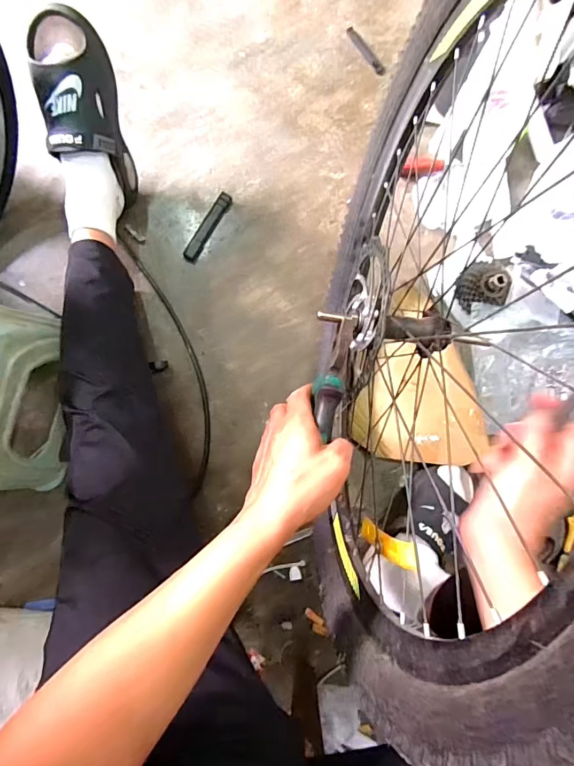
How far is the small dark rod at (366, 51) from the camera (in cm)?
81.1
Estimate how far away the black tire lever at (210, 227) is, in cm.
76.2
